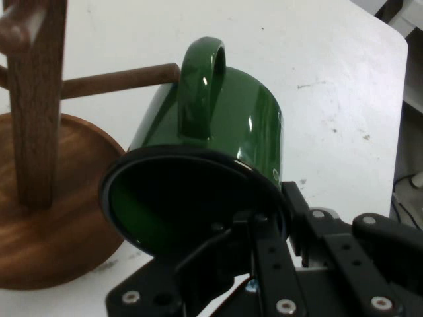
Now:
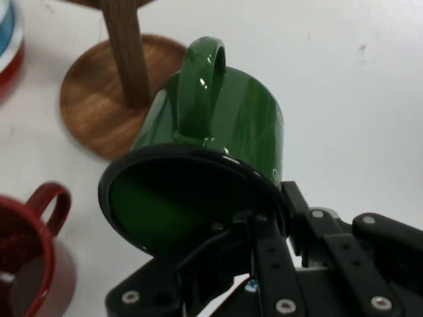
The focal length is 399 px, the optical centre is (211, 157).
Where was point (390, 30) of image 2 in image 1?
[331, 173]
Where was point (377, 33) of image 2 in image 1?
[319, 174]
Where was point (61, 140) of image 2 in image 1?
out of view
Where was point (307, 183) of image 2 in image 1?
out of view
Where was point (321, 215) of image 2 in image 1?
on the gripper
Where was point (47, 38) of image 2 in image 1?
out of view
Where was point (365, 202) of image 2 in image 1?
out of view
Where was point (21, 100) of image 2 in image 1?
out of view
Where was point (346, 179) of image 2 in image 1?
out of view
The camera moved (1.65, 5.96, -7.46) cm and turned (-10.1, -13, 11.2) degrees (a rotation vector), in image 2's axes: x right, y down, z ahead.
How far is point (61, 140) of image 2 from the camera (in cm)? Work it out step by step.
Same point in image 1: out of view, so can't triangulate
Depth by eye ≈ 37.7 cm
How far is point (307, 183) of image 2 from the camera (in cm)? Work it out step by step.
Same point in image 1: out of view, so can't triangulate
Depth by eye ≈ 39.9 cm
